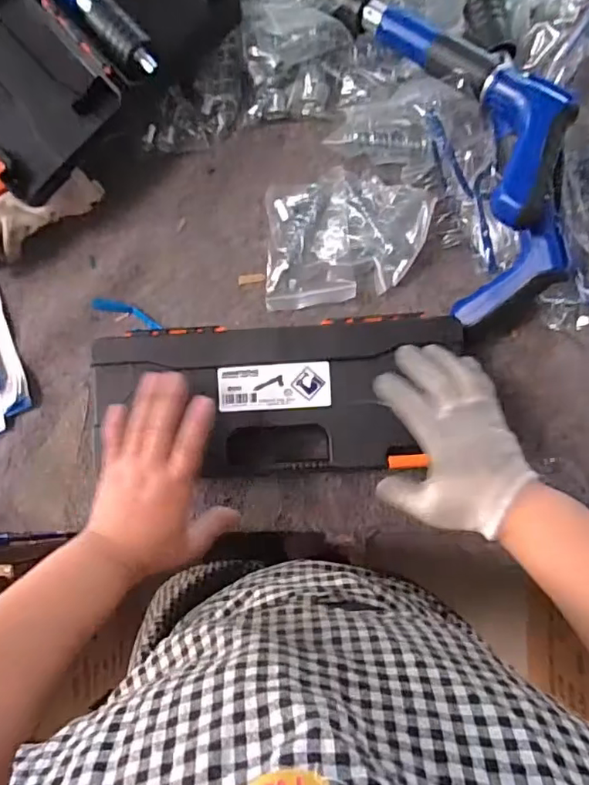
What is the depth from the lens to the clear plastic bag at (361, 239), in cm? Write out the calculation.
Edges: (264, 209), (434, 209)
Actual size across the line of sight ≈ 16.7 cm
Size in pixels = 434 - 264 = 170 px
Focal length ≈ 570 px
Distance from the camera = focal length · actual size / size in pixels = 570 · 16.7 / 170 = 56.0 cm
